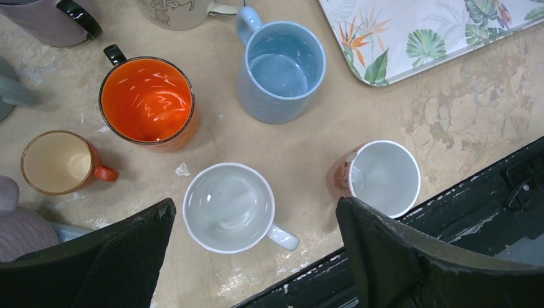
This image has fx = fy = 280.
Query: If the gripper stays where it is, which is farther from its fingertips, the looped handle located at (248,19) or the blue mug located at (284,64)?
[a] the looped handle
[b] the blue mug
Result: [b] the blue mug
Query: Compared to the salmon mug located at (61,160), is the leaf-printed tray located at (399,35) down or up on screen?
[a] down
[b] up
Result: [b] up
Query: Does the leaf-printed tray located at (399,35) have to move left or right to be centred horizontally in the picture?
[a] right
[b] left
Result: [b] left
